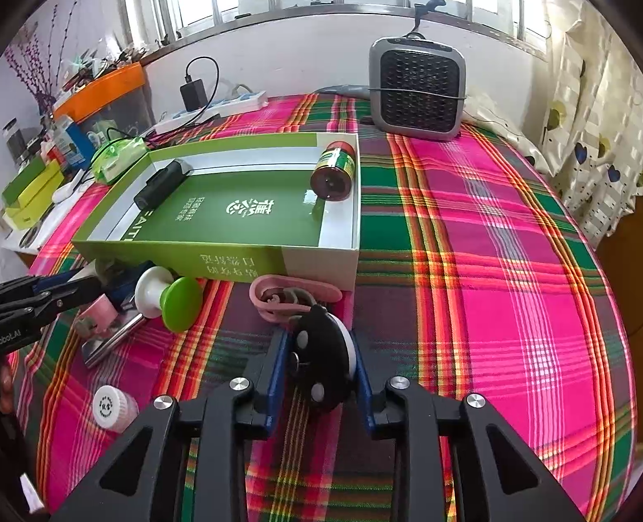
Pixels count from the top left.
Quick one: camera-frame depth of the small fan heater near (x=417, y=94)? 24 cm
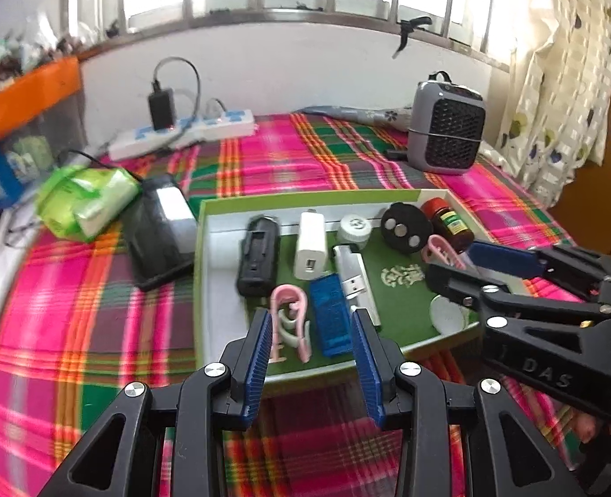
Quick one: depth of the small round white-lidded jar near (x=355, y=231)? 22 cm
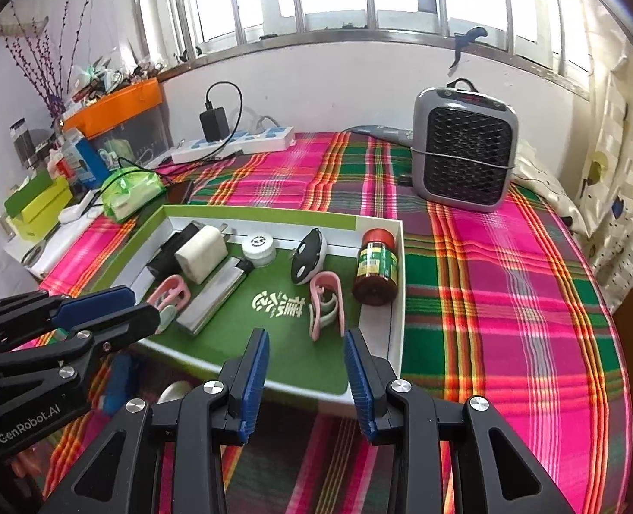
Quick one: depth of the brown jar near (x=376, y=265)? 18 cm
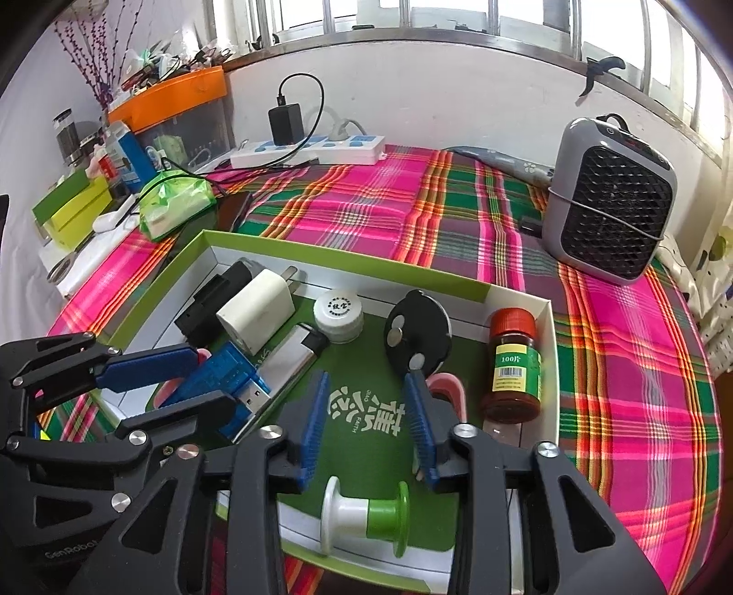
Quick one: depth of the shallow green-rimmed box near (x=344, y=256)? 16 cm
